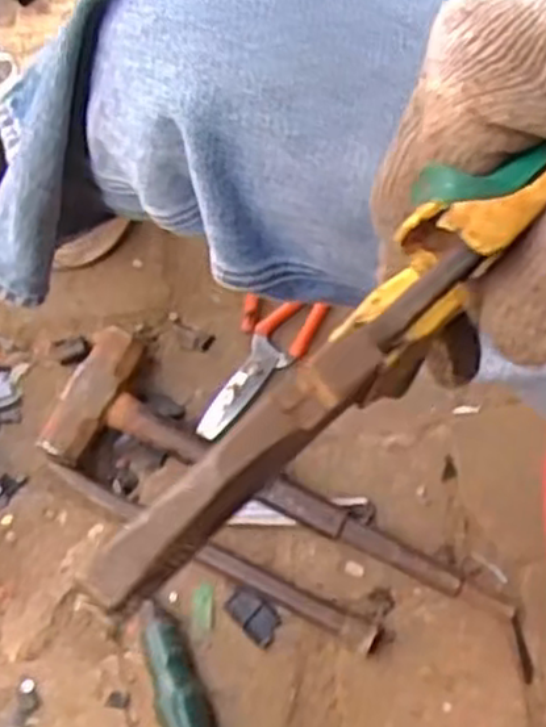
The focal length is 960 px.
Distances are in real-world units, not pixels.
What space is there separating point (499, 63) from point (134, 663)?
58.9 cm

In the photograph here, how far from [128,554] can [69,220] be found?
0.444 m

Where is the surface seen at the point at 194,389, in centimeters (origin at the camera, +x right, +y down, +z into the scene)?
(-5.9, 1.8, 74.5)

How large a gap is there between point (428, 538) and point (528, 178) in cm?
53.1

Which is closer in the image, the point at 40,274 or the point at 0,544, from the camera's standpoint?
the point at 40,274

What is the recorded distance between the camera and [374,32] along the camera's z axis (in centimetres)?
32.2

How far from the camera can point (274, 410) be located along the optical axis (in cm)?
19.1

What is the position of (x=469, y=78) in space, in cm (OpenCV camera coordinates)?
(4.4, -6.4, 20.6)

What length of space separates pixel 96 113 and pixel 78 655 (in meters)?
0.428

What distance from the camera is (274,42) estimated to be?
1.057ft

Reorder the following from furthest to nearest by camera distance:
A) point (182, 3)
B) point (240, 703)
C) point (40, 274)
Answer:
point (240, 703), point (40, 274), point (182, 3)

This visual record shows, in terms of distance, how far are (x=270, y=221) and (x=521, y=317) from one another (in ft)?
0.609

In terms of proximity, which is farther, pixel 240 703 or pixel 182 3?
pixel 240 703

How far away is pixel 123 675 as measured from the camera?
2.306 ft

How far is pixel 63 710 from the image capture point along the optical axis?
2.286 feet

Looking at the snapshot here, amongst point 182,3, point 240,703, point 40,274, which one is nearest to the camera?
point 182,3

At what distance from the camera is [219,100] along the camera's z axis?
334 mm

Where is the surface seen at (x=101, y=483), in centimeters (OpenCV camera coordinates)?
(-12.3, 8.5, 73.1)

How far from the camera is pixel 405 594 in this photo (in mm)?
707

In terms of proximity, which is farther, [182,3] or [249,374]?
[249,374]

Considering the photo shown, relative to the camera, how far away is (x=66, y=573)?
715mm

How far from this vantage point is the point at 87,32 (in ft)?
1.263

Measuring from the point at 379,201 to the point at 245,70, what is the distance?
3.92 inches
